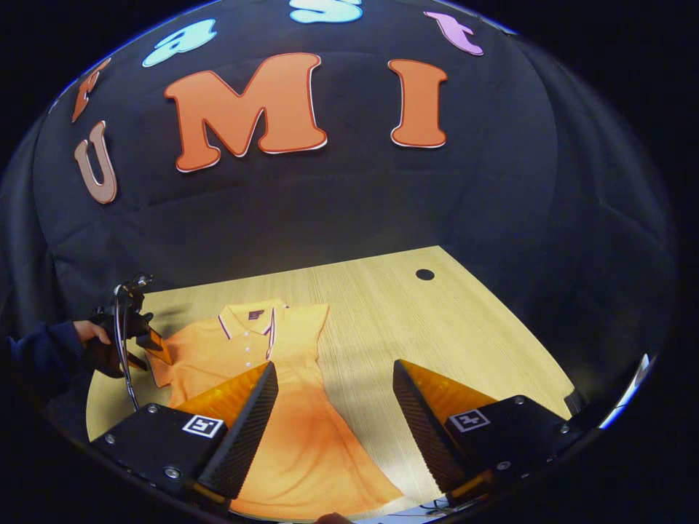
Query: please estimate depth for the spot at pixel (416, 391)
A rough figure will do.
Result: 4in.
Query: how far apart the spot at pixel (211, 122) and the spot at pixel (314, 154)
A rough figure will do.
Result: 10in.
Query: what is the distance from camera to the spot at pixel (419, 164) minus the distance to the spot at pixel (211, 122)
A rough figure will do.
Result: 7in.
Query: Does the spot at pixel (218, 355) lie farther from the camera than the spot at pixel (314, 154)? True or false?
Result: False.
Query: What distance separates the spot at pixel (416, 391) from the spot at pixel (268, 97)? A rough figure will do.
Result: 22in.
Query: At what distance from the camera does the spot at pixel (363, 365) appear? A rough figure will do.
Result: 15in.
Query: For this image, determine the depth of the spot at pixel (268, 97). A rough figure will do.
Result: 13in.
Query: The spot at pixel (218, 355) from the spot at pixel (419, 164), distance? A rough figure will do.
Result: 26in.
